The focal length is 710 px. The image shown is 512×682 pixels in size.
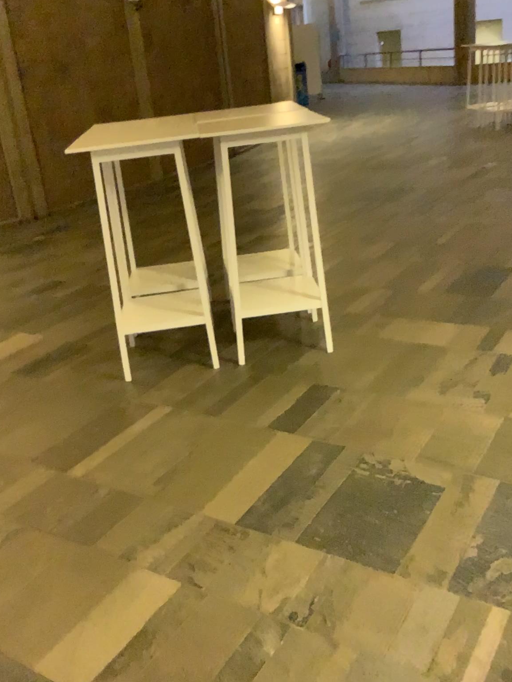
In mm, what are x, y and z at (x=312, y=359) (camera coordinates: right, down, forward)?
(285, 90, 3596)

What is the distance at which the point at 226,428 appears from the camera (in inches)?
120

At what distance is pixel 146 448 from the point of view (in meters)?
2.97

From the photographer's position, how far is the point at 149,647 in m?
1.97

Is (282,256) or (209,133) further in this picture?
(282,256)

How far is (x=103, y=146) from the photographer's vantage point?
11.0 feet

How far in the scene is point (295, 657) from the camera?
189 centimetres

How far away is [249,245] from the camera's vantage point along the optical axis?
4678 mm

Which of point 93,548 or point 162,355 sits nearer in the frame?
point 93,548

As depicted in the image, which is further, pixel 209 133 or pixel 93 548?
pixel 209 133

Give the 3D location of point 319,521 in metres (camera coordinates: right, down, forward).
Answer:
(0.21, 0.61, 2.40)

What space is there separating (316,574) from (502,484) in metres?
0.76

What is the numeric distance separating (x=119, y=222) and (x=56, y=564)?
206cm

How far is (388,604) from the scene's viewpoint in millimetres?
2024

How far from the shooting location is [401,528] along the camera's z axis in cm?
232

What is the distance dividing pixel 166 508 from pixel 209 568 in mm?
383

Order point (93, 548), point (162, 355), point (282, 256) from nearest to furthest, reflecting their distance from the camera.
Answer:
1. point (93, 548)
2. point (162, 355)
3. point (282, 256)

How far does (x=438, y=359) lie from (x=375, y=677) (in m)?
1.90

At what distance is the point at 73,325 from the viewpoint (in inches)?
174

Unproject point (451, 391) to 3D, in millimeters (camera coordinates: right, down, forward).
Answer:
(861, 224, 3127)

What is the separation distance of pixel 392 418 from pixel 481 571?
949 mm

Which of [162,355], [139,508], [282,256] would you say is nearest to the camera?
[139,508]

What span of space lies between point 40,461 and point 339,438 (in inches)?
48.6
